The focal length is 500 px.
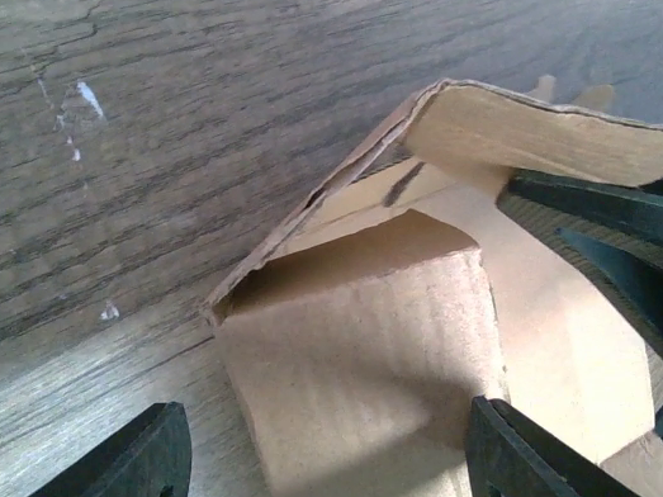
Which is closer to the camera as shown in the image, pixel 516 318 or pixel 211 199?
pixel 211 199

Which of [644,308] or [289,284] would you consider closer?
[289,284]

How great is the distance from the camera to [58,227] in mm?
141

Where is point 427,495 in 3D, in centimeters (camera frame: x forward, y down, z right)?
(9.6, 4.8, 1.9)

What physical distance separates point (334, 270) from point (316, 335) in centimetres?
1.4

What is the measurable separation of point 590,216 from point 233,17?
0.424 feet

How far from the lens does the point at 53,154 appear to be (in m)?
0.141

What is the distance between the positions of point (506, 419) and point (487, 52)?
19.4cm

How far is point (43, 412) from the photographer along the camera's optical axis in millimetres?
139

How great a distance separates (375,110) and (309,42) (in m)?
0.036

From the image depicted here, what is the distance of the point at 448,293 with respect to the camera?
89 mm

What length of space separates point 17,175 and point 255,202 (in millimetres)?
71

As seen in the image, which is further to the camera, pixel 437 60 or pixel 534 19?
pixel 534 19

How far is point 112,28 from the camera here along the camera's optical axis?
5.83 inches

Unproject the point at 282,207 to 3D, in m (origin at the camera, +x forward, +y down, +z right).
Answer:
(0.177, -0.015, -0.018)

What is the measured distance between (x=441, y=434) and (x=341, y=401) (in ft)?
0.069

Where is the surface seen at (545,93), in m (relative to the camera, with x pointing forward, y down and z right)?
(0.249, -0.078, 0.108)

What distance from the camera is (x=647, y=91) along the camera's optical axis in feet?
0.971

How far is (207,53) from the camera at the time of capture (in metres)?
0.163

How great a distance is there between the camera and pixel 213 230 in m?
0.164

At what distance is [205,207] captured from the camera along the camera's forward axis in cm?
16.3

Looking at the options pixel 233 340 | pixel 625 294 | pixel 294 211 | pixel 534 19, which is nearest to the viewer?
pixel 233 340

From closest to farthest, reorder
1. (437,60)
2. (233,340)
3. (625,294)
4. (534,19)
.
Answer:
(233,340) < (625,294) < (437,60) < (534,19)
